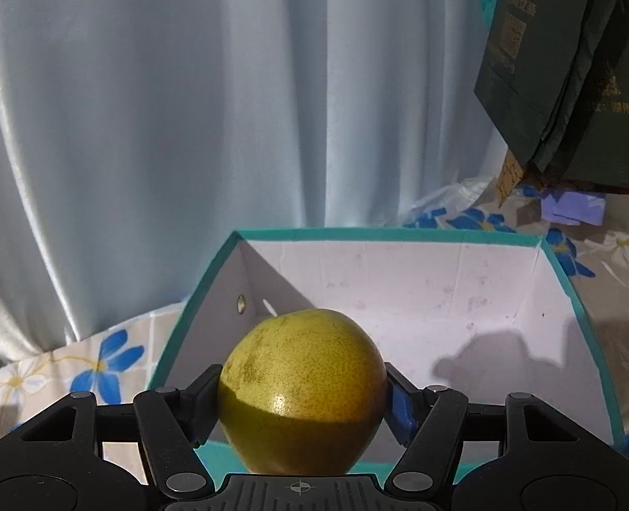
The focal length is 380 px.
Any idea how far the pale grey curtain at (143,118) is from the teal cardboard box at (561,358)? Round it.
0.42 m
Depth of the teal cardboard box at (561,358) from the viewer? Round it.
0.25 m
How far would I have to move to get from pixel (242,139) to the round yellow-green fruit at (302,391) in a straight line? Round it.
0.35 m
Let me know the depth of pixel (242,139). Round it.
0.40 m
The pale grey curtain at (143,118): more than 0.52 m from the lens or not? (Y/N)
N
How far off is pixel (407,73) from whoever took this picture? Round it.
0.42 m
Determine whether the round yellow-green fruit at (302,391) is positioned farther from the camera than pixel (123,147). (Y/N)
N
